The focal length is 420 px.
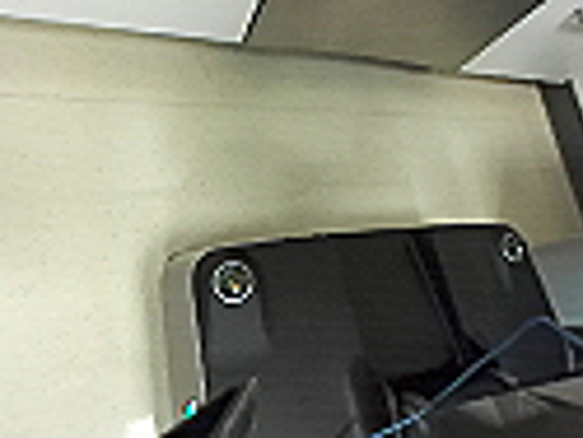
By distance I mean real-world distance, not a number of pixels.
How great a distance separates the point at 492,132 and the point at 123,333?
1167 mm

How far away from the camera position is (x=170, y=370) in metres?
0.702

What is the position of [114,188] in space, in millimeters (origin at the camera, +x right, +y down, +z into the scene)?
(-344, -59, 845)

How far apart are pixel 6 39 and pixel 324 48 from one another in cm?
63.6

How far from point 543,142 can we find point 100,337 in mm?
1421

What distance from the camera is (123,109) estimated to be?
88.5cm

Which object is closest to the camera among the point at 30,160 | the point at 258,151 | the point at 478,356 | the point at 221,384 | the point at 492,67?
the point at 221,384

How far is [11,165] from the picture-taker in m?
0.796

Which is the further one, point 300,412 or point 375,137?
point 375,137

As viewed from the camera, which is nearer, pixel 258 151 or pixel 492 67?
pixel 258 151

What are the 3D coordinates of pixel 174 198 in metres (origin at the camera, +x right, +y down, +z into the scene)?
(-0.237, -0.043, 0.881)

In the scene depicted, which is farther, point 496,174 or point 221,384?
point 496,174

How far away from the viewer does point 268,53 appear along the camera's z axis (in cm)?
104.4

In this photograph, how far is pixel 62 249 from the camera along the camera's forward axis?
0.789 meters

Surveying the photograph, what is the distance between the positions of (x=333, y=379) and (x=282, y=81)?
2.405ft

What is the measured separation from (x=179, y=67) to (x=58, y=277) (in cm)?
50.3

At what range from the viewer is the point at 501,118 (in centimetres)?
133.3

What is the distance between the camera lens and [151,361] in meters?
0.783

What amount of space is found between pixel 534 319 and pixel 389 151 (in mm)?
557

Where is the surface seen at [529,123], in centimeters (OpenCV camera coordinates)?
(80.0, -32.2, 138.4)

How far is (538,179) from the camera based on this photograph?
4.358 ft

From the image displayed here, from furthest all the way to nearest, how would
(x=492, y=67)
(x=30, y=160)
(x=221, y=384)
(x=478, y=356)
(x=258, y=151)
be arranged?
(x=492, y=67)
(x=258, y=151)
(x=30, y=160)
(x=478, y=356)
(x=221, y=384)

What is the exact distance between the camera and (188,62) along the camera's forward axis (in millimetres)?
963
